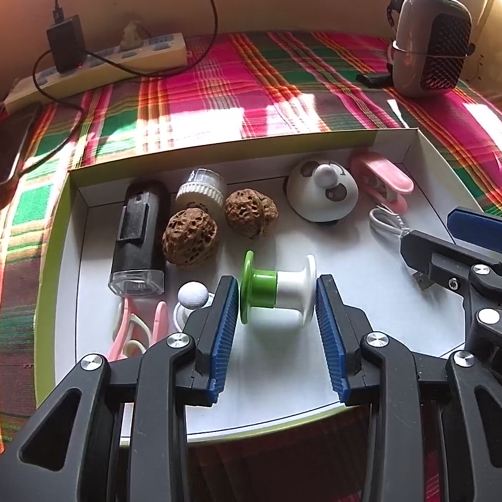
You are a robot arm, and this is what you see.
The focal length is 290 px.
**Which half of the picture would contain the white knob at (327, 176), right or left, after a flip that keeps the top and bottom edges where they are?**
left

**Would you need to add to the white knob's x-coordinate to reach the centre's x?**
no

